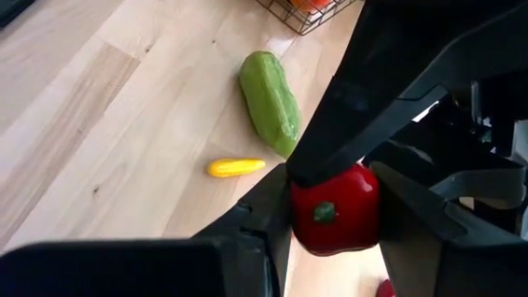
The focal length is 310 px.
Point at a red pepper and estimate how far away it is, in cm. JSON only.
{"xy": [334, 206], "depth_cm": 8.9}
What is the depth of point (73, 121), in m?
0.260
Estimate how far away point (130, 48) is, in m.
0.307
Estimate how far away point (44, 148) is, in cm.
24.4
